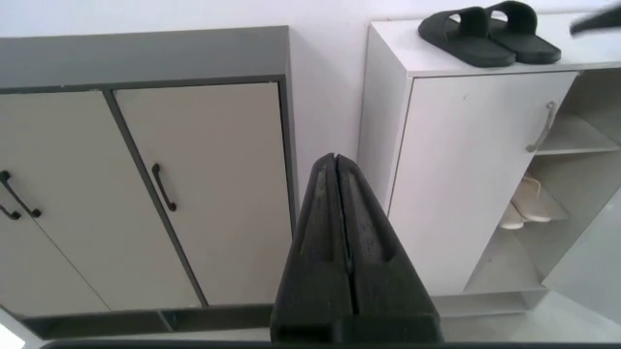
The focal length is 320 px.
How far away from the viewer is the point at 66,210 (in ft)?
1.796

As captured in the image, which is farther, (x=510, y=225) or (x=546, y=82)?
(x=510, y=225)

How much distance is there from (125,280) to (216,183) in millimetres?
361

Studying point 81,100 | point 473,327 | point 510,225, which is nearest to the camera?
point 81,100

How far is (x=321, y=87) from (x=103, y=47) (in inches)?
16.22

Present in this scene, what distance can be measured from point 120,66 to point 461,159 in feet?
1.787

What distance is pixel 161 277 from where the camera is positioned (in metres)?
0.685

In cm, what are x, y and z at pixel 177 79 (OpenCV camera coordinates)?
(-16.6, -12.9, 41.1)

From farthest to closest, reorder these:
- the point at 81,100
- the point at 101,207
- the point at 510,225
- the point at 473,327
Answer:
the point at 473,327 → the point at 510,225 → the point at 101,207 → the point at 81,100

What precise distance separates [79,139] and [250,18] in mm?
365

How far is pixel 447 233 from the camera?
646 mm

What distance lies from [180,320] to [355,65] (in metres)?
0.785

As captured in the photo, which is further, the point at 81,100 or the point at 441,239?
the point at 441,239

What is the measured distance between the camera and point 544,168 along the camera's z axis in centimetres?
76.6

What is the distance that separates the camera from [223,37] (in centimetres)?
55.2

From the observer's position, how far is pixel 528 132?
19.93 inches

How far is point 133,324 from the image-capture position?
2.771 feet

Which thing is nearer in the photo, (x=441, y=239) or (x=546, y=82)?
(x=546, y=82)

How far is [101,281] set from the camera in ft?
2.248

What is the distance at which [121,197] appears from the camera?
533 millimetres

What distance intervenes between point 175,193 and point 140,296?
34.8cm

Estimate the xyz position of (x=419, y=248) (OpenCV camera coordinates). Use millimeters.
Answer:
(243, 148, 678)

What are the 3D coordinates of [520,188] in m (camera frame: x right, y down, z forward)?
(0.529, 0.022, 0.774)
